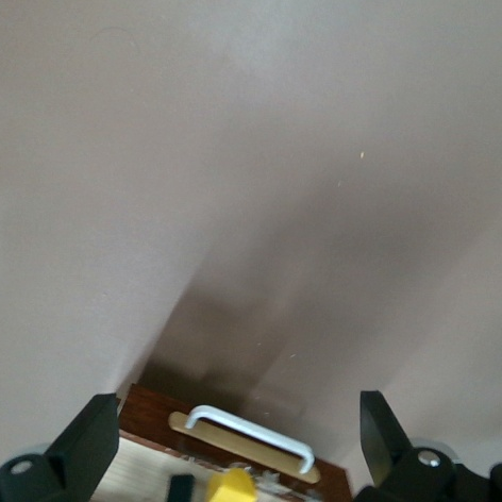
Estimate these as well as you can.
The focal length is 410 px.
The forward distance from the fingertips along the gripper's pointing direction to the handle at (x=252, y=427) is 322 millimeters.
